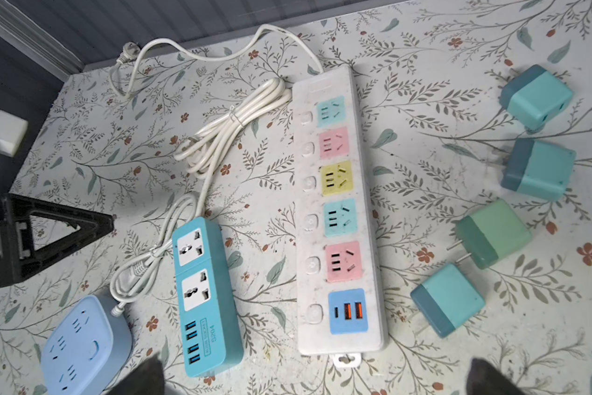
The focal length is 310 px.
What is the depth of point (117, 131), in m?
0.559
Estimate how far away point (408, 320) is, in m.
0.286
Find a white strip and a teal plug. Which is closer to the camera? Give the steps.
White strip: at (339, 214), depth ≈ 31.6 cm
Teal plug: at (449, 299), depth ≈ 25.7 cm
Compare the depths: 25.7 < 31.6
Closer to the camera: teal plug
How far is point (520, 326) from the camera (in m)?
0.256
